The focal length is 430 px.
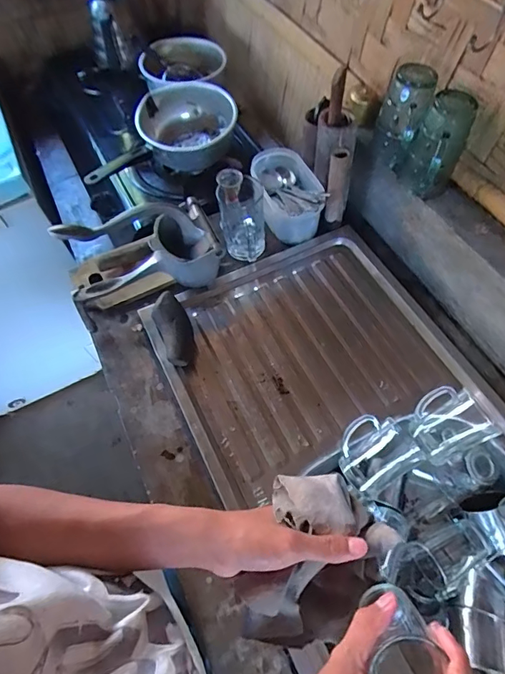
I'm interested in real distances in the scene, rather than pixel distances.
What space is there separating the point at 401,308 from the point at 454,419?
191 millimetres

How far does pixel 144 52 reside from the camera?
99.6cm

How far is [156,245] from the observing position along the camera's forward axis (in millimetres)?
643

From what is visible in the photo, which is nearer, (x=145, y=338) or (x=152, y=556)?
(x=152, y=556)

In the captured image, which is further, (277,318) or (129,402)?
(277,318)

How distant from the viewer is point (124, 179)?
915 millimetres

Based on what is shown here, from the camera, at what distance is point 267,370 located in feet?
2.109

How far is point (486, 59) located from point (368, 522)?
599mm

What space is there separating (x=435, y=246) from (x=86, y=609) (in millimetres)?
623

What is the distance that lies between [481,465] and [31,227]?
3.398 feet

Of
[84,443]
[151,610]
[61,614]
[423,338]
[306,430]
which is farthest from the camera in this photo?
[84,443]

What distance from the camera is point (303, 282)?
73.2 cm

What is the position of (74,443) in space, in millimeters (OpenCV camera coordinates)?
(-640, 384, 1544)

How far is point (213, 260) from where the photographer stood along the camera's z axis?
641 mm

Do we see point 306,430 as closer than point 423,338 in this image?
Yes

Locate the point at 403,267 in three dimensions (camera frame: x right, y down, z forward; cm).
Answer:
(26.2, -12.1, 74.4)

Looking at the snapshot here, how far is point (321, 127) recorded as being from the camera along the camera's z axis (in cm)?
66.1

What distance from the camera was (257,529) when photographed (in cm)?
36.2

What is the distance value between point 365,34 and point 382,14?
0.141ft

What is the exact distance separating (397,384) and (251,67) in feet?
2.878

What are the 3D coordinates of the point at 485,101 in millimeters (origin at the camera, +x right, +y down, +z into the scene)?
(322, -325, 595)

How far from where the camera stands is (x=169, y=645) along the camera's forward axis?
352 millimetres

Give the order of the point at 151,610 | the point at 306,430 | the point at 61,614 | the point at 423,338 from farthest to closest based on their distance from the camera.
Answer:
the point at 423,338, the point at 306,430, the point at 151,610, the point at 61,614
